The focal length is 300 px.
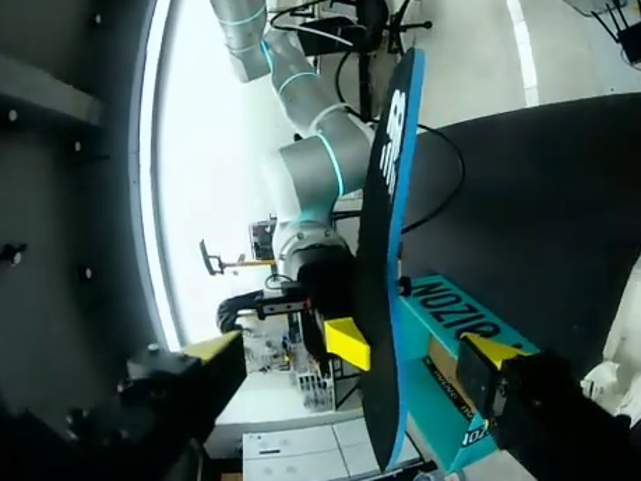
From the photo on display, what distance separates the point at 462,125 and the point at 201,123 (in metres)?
2.87

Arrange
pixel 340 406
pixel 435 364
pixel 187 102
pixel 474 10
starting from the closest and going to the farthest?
pixel 435 364
pixel 474 10
pixel 187 102
pixel 340 406

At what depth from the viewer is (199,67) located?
261.4 cm

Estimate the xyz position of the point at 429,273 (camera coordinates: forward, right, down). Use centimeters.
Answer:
(80.6, 31.2, 9.6)

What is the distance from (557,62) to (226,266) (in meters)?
2.62

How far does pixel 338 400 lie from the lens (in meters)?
3.29

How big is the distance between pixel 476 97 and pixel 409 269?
1.23 m

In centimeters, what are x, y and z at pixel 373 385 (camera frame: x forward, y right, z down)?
(17.0, 3.2, 9.2)

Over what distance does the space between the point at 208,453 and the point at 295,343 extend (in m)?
1.96

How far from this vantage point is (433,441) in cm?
51.8

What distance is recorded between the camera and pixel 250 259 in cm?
310.7

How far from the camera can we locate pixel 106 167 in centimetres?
238.5

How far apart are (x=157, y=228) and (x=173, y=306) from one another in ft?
3.10

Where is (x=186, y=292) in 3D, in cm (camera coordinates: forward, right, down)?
(312.1, -155.6, 60.2)

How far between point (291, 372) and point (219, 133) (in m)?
2.94

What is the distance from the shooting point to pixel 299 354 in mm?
3412

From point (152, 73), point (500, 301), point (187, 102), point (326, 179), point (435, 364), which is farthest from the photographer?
point (187, 102)

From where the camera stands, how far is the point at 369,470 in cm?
219.8

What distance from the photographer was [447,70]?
64.34 inches

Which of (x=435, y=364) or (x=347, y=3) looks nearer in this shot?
(x=435, y=364)

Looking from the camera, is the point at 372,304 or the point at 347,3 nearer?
the point at 372,304

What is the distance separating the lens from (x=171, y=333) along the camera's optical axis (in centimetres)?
285.7

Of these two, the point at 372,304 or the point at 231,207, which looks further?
the point at 231,207
